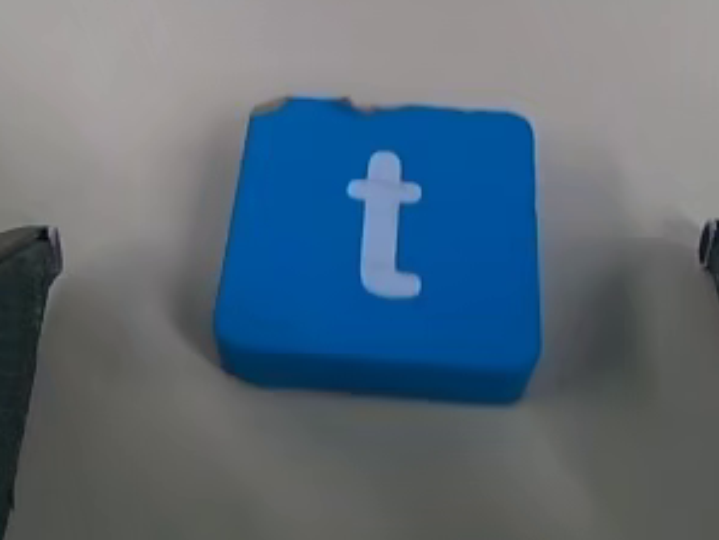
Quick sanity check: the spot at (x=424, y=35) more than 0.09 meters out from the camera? Yep
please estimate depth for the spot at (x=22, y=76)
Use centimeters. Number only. 12.0
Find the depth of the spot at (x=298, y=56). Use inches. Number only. 4.8
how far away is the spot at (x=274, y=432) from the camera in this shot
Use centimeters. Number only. 10.4
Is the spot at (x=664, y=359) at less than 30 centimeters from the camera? Yep
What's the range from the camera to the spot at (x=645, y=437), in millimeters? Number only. 103
